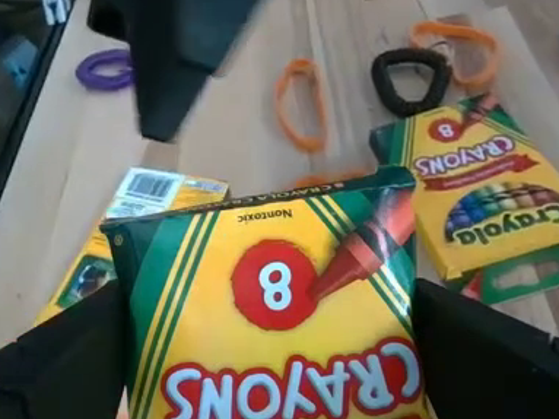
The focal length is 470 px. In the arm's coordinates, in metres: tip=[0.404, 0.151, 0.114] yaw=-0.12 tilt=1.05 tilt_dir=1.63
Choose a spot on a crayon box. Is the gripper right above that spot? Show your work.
Crayon box: pixel (278, 317)
Spot straight below the gripper: (278, 293)
Gap right in the picture ≈ 0.002 m
Gap up in the picture ≈ -0.012 m
Picture right, in the arm's axes = (cos(yaw), sin(yaw)) = (cos(-0.12), sin(-0.12)) = (0.993, -0.120)
Picture up, in the arm's axes = (-sin(yaw), cos(yaw)) = (0.120, 0.993)
Move = gap right · picture right + gap up · picture up = 0.002 · (0.993, -0.120) + (-0.012) · (0.120, 0.993) = (0.001, -0.012) m
Target = tip + move = (0.404, 0.151) + (0.001, -0.012) = (0.405, 0.139) m
Length of the move = √(0.001² + (-0.012)²) = 0.012 m
Lined up (within 0.02 m)? 0.012 < 0.02, so yes
